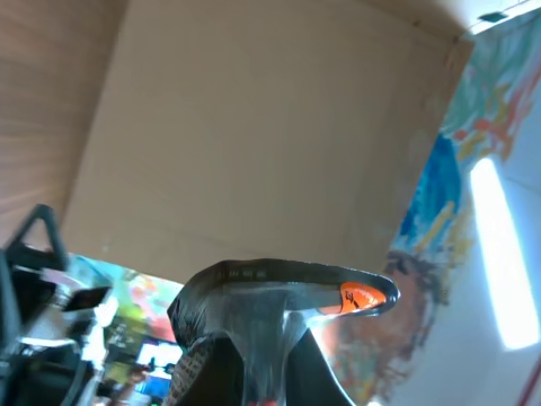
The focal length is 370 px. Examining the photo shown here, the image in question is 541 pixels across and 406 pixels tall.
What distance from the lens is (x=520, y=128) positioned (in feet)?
7.717

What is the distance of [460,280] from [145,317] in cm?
207.5

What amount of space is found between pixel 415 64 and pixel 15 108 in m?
0.808

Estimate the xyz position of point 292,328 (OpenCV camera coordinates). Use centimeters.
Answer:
(0.5, 2.8, 8.1)

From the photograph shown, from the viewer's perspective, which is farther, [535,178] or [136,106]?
[535,178]

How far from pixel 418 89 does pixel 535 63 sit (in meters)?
2.084

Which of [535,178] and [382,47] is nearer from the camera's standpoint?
[382,47]

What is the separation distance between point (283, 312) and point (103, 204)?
89.3cm

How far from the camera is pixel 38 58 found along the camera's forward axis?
1.846 ft

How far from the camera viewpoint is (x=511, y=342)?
1.825 meters

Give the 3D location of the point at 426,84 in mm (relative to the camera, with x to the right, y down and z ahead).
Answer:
(369, -281, 863)

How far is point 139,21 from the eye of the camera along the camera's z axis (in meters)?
0.805

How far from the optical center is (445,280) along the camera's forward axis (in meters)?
2.408

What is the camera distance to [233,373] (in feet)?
0.222

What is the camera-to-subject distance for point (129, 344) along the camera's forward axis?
2363 mm

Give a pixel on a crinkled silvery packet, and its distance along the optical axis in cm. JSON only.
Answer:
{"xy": [267, 296], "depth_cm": 8.8}

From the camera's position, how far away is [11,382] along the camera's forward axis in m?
0.349

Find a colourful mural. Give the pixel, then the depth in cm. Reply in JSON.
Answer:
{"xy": [445, 193], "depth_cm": 233.8}

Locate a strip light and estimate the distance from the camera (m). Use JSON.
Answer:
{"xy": [502, 254], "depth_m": 1.968}

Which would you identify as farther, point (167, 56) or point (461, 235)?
point (461, 235)
